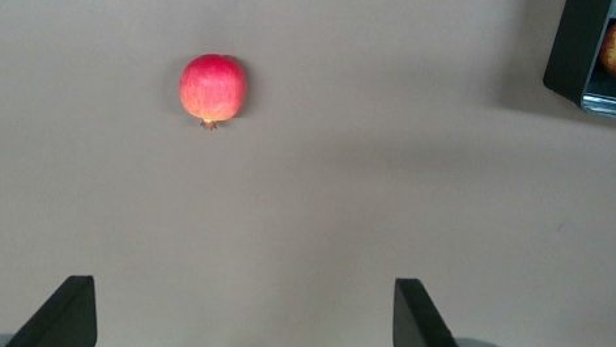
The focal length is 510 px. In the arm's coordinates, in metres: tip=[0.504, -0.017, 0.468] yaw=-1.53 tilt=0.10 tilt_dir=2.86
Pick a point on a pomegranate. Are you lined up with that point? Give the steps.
Pomegranate: pixel (212, 84)
Where the gripper would land: (280, 92)
Offset right in the picture ≈ -0.072 m
Offset up in the picture ≈ 0.020 m
Picture right, in the arm's axes = (cos(yaw), sin(yaw)) = (cos(-1.53), sin(-1.53)) = (0.041, -0.999)
Picture up, in the arm's axes = (-sin(yaw), cos(yaw)) = (0.999, 0.041)
Move = offset right × picture right + offset up × picture up = -0.072 × (0.041, -0.999) + 0.020 × (0.999, 0.041) = (0.017, 0.073) m
Goal = tip + move = (0.504, -0.017) + (0.017, 0.073) = (0.521, 0.056) m
Length of the move = √(0.017² + 0.073²) = 0.075 m
Lined up (within 0.02 m)? 0.075 ≥ 0.02, so no
